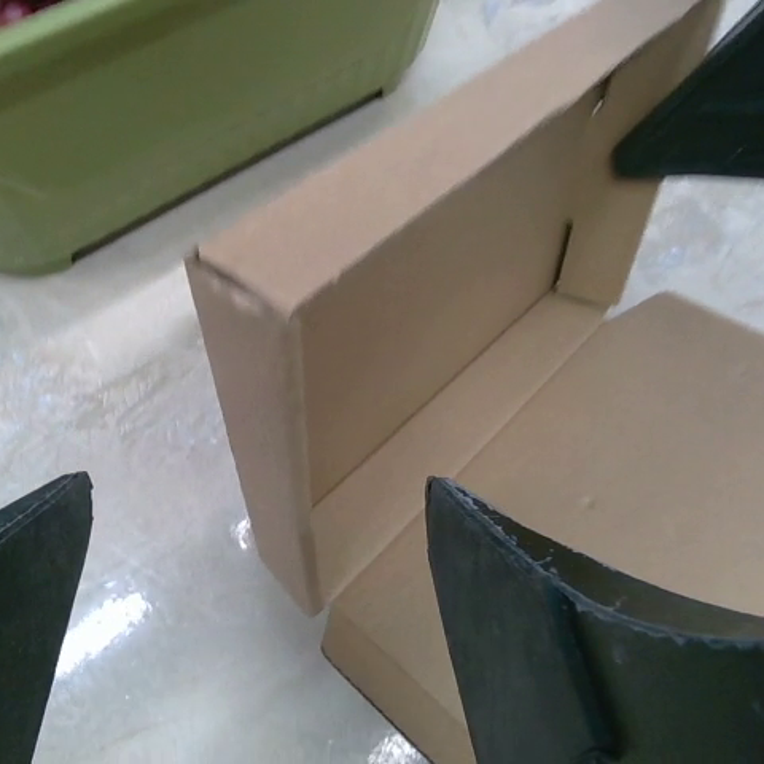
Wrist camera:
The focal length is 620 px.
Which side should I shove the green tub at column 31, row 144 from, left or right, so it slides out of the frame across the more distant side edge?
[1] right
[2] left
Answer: 2
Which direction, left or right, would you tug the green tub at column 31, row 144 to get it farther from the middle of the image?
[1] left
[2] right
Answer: 1
